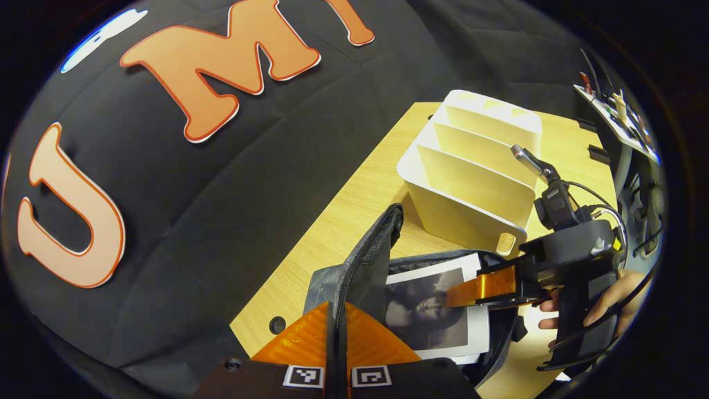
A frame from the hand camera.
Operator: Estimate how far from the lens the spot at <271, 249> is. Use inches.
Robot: approximately 21.0 inches
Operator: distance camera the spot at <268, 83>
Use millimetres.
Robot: approximately 361 millimetres
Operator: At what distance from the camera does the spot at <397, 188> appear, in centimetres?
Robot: approximately 59.8 centimetres
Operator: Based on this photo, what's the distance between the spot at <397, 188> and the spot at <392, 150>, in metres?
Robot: approximately 0.186 metres
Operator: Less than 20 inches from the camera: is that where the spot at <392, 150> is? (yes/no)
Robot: no
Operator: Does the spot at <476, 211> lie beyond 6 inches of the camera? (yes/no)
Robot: yes
